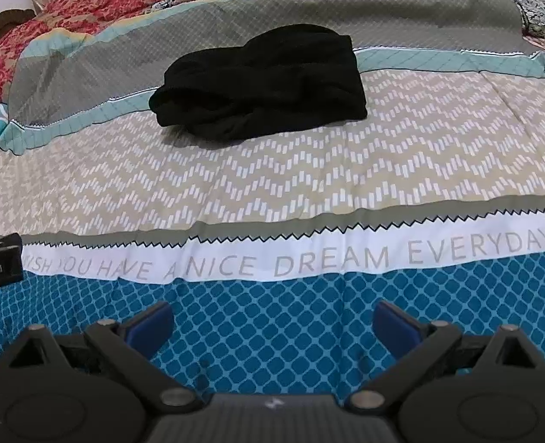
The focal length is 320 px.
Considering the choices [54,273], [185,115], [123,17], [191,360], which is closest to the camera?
[191,360]

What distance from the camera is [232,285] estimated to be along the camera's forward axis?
24.4cm

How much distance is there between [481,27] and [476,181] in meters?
0.409

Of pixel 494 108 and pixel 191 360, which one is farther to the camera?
pixel 494 108

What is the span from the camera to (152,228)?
29.0 centimetres

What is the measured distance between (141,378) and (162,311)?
2.11 inches

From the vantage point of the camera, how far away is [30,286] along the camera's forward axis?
274 mm

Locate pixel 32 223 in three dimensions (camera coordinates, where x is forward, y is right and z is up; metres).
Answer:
(0.344, -0.317, 0.000)

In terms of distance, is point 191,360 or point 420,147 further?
point 420,147

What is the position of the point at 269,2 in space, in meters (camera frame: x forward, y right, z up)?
(0.480, -0.008, 0.386)

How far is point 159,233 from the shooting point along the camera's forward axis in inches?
11.18

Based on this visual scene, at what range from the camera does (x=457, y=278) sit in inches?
8.07

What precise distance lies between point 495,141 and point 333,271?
0.219 meters

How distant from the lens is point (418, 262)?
221mm

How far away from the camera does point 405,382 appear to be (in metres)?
0.060

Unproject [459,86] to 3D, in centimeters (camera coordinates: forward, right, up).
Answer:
(33.2, 23.1, 17.1)

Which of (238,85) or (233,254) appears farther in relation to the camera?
(238,85)

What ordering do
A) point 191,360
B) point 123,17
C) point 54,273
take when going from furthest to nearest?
point 123,17, point 54,273, point 191,360

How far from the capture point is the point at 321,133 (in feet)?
1.085

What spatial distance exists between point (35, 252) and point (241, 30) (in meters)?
0.476

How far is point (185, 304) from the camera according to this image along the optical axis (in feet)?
0.789

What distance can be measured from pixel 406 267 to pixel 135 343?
19.2cm

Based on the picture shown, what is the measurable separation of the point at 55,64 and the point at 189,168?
0.595m
